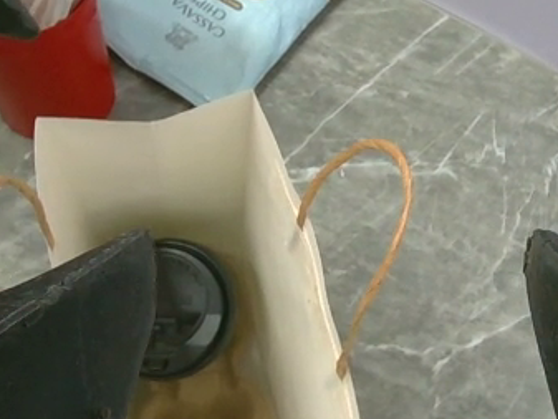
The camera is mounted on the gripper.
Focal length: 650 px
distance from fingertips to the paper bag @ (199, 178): 258 mm
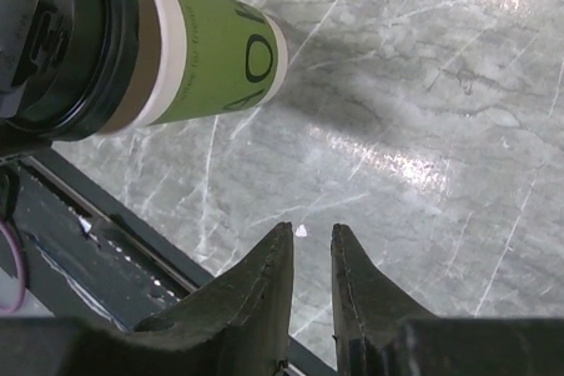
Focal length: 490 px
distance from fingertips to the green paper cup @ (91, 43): 118 mm
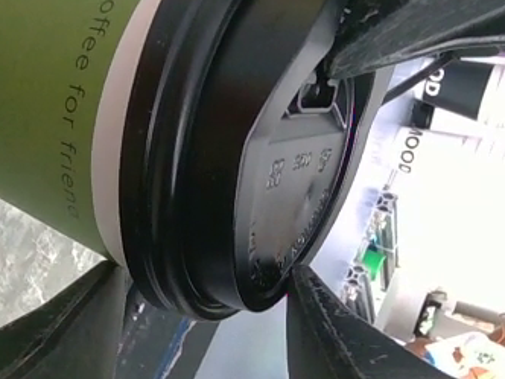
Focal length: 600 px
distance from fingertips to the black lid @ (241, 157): 59 mm
